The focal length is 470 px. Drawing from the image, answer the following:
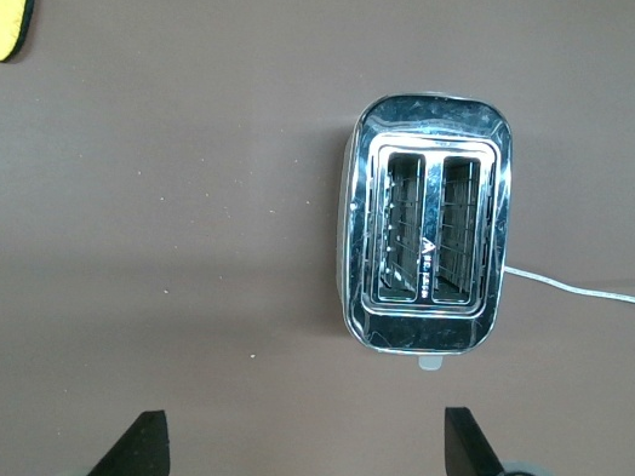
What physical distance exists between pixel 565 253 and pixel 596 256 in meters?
0.04

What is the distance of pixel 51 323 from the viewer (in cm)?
63.3

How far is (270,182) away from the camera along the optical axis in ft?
2.02

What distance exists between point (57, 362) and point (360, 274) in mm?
457

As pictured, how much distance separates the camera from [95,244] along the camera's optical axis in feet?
2.05

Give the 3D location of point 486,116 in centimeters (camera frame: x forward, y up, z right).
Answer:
(42.4, 11.1, 15.5)

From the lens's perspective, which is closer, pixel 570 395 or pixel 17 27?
pixel 17 27

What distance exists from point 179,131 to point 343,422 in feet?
1.46

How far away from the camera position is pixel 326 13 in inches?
23.47

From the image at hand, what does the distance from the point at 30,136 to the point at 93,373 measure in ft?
1.05

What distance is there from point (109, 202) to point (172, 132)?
0.404 feet

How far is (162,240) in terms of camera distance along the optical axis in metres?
0.62

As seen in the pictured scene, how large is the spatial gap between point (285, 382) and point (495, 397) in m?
0.29

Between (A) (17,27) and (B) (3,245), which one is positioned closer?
(A) (17,27)

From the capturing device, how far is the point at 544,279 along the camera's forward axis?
620mm

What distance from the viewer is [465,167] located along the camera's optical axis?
18.28 inches

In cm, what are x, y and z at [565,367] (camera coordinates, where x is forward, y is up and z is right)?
(63.2, -18.1, 34.5)

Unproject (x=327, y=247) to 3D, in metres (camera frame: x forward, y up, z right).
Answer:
(0.621, -0.013, 0.014)

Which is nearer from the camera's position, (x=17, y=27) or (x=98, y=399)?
(x=17, y=27)

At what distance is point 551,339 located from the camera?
62.9 cm

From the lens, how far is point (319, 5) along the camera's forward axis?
0.59 metres
